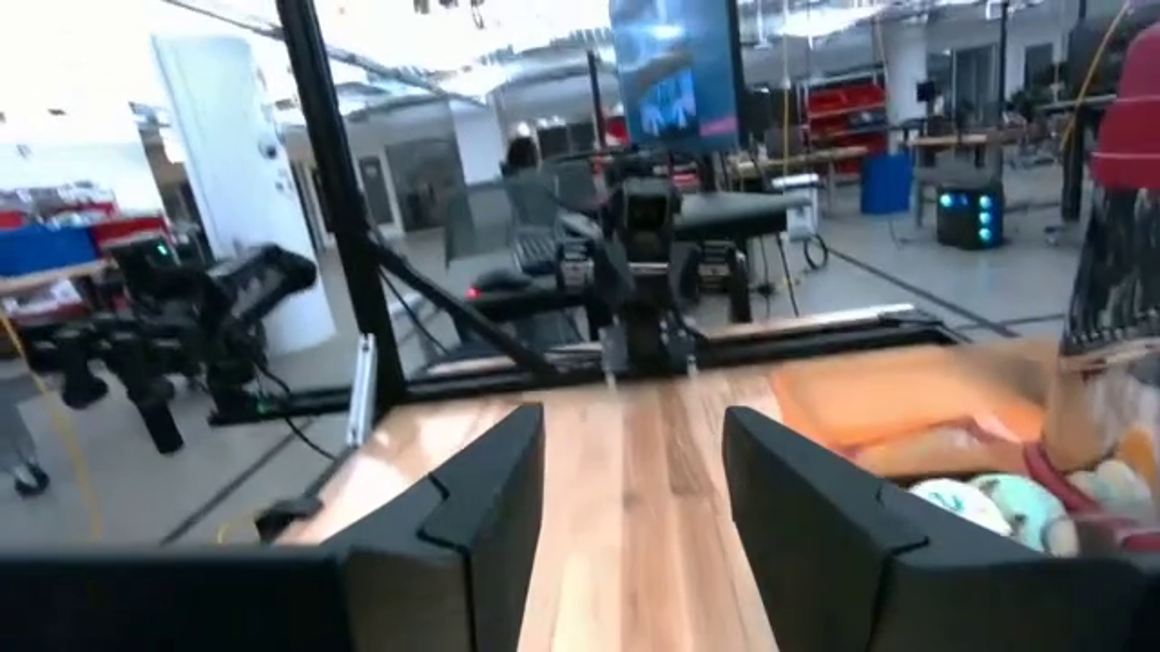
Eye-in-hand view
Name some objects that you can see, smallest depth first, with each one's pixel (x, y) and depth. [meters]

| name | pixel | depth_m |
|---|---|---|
| round green-white object | [1030, 509] | 0.319 |
| orange bin | [923, 410] | 0.574 |
| wall-mounted monitor | [680, 73] | 1.197 |
| blue bin | [33, 249] | 3.085 |
| black computer tower | [968, 216] | 4.937 |
| red storage rack | [829, 111] | 5.672 |
| blue bin | [885, 178] | 5.890 |

